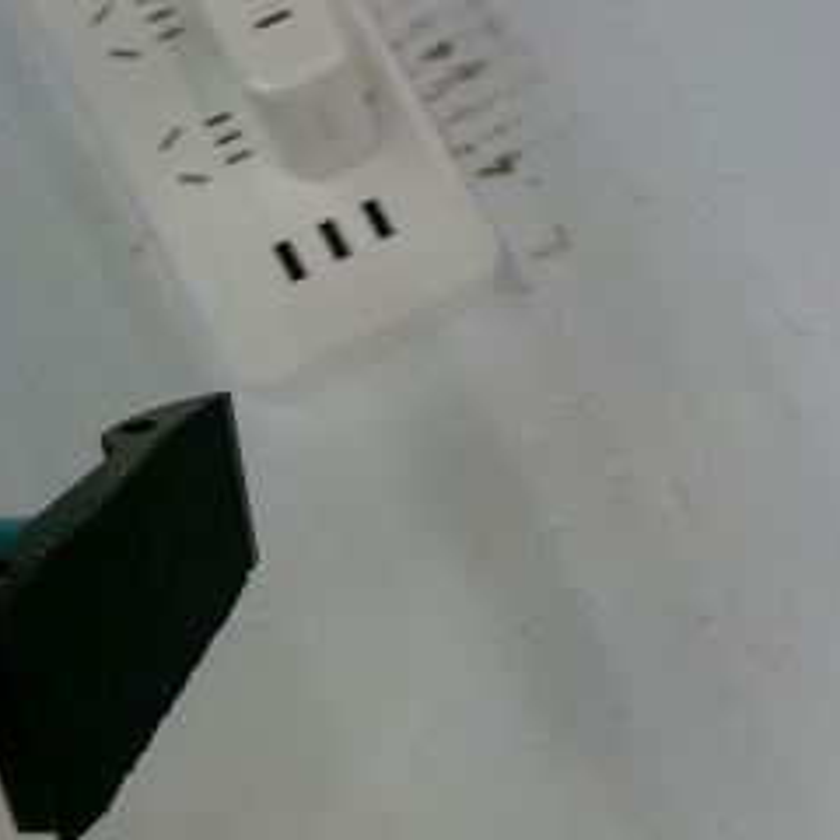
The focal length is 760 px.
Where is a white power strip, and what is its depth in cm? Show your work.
Position in the image: (316, 218)
Endpoints: (145, 207), (396, 69)
Size in pixels = √((396 − 145)² + (207 − 69)²) = 286 px
True size ≈ 8.4 cm
Depth = focal length × true size / size in pixels = 760 × 8.4 / 286 = 22.3 cm
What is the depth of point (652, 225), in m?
0.264
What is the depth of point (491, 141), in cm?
25.9
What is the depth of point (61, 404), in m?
0.230
